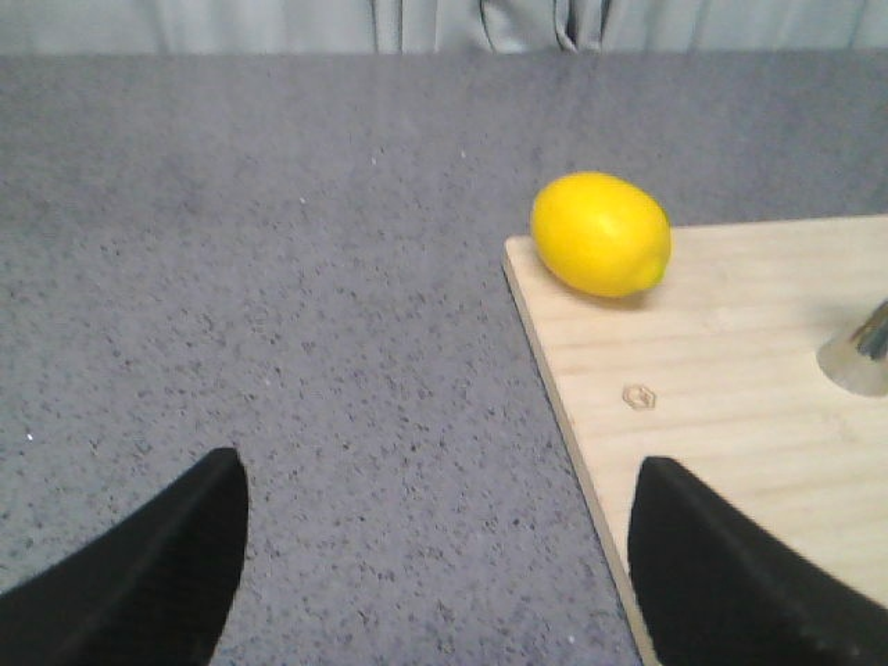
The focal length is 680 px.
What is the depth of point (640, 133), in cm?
58.6
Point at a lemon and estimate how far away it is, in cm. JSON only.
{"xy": [600, 229], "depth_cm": 36.4}
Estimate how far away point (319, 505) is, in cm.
31.5
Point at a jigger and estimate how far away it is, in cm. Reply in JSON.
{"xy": [852, 360], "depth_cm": 35.8}
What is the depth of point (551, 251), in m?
0.384
